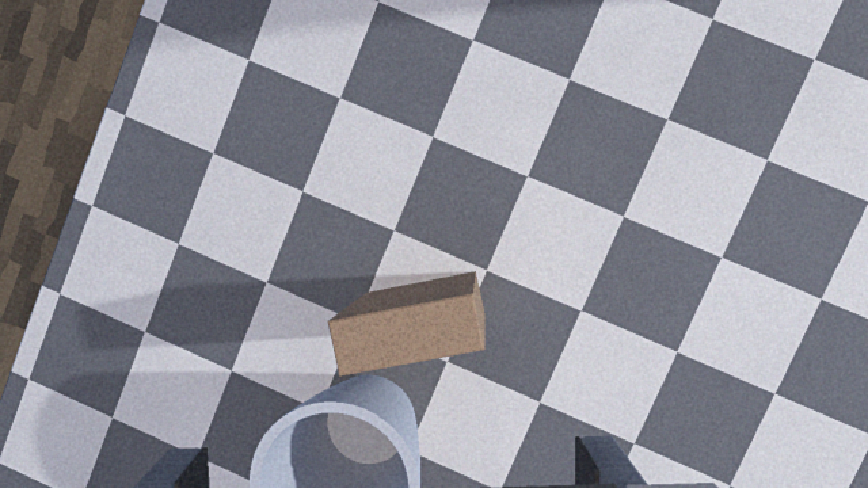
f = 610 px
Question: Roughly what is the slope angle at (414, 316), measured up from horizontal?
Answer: ~0°

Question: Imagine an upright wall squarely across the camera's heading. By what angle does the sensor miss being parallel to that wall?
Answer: ~84°

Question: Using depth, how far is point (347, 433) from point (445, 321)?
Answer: ~13 cm

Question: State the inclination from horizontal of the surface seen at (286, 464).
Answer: ~83°

